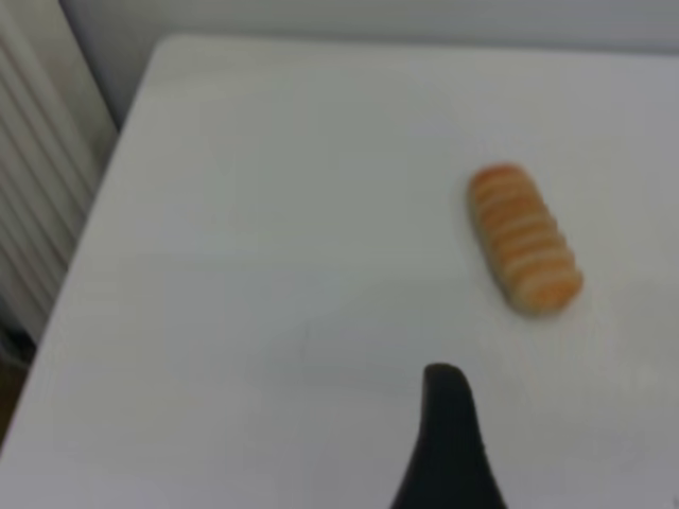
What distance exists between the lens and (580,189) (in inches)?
24.32

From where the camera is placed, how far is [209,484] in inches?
18.46

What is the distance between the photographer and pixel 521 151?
0.646 m

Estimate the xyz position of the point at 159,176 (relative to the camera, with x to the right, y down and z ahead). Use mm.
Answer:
(-181, -83, 633)

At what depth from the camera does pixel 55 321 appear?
54.4 centimetres

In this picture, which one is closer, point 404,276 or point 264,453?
point 264,453

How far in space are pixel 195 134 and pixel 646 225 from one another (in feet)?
1.450

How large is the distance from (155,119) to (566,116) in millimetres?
423

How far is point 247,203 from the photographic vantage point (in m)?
0.613

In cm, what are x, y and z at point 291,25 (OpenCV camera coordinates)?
(-6.3, -27.0, 74.5)

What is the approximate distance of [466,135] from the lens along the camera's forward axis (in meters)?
0.660

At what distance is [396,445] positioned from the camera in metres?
0.482

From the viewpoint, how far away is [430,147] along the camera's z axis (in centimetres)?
65.1

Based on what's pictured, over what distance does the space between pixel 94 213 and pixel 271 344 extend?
0.221 meters

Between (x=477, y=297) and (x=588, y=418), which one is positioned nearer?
(x=588, y=418)

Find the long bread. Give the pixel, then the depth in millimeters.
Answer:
(525, 238), 533 millimeters

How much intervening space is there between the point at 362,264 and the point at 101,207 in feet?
0.829

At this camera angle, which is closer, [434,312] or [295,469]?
[295,469]
